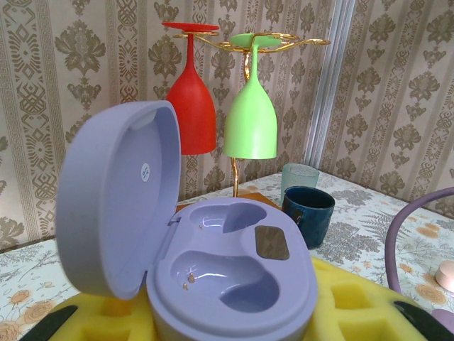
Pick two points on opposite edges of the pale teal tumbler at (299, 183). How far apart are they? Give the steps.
Physical span ≈ 7.2 cm
Edge pixels: (281, 182), (316, 185)
Apparent span = √((316 − 281)² + (185 − 182)²) = 35 px
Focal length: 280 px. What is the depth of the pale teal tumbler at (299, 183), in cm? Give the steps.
Depth = focal length × physical span ÷ apparent span = 280 × 7.2 ÷ 35 = 57.6 cm
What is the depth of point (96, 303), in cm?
6.2
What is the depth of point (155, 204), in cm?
9.0
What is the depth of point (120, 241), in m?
0.063
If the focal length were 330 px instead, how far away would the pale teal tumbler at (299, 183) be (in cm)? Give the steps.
Depth = focal length × physical span ÷ apparent span = 330 × 7.2 ÷ 35 = 67.9 cm
